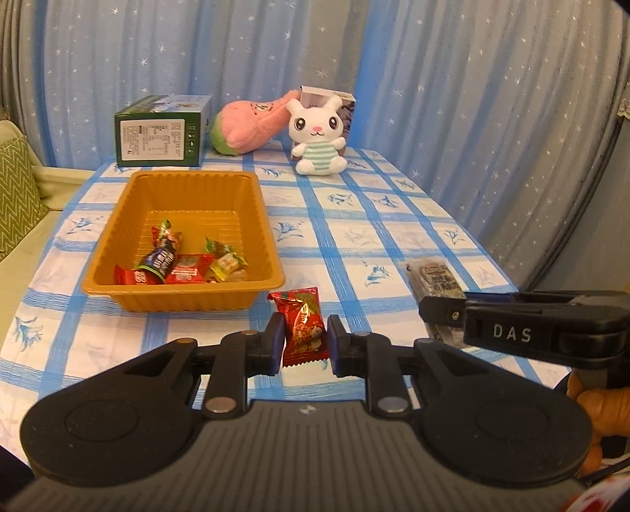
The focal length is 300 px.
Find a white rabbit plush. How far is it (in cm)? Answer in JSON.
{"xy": [315, 128], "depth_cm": 60.6}
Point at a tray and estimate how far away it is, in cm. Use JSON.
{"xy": [219, 205], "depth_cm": 48.2}
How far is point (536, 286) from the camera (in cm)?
111.8
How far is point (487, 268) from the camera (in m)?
0.494
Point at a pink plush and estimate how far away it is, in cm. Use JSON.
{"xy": [243, 125], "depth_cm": 62.7}
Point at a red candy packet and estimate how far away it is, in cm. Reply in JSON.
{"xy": [307, 344], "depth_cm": 14.1}
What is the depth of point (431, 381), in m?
0.071
